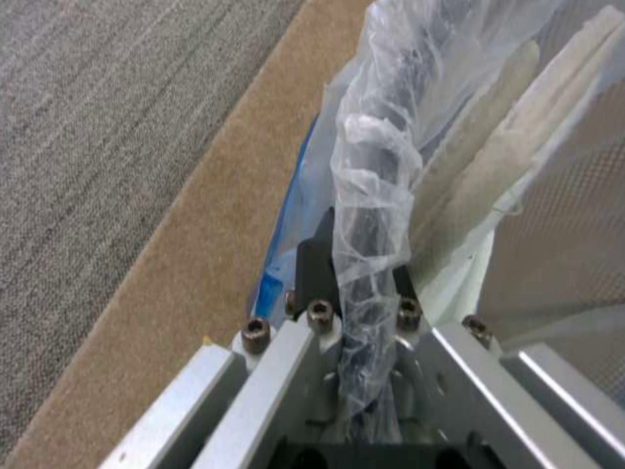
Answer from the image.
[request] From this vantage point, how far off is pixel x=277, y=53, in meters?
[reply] ~0.526 m
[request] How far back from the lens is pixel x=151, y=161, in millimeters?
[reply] ~421 mm
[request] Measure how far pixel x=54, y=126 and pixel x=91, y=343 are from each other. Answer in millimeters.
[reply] ~231 mm
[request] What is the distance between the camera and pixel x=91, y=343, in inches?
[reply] ~13.2 in
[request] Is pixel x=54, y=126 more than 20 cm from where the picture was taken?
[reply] Yep
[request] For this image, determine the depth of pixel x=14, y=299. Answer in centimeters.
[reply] ~33.6 cm
